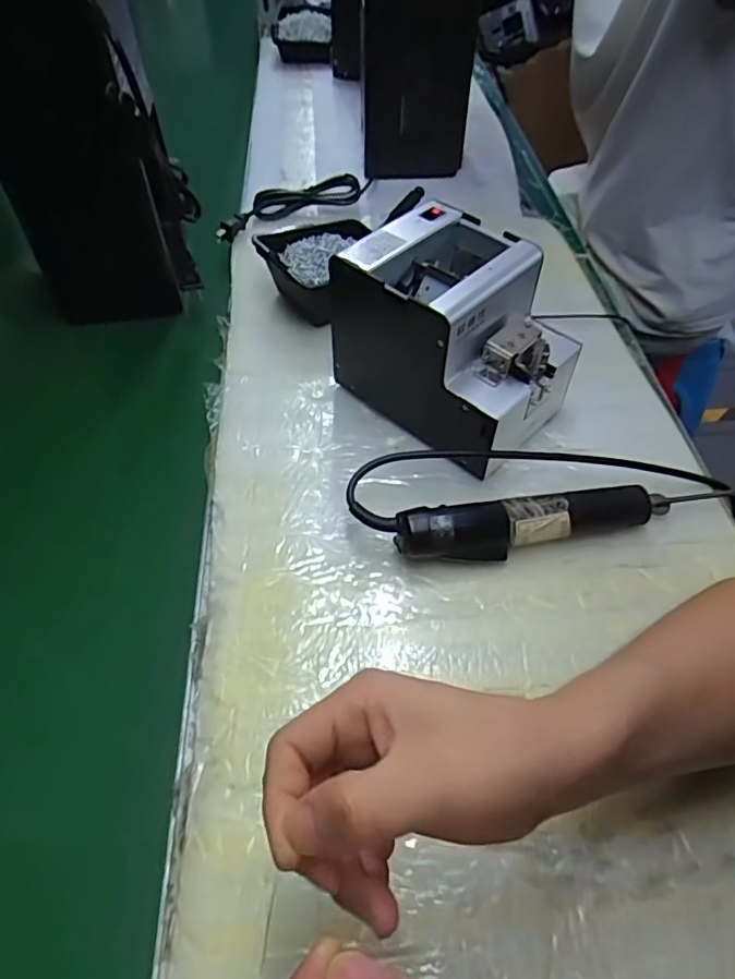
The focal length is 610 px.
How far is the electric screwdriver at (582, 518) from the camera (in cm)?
47.2
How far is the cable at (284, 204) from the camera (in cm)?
79.2
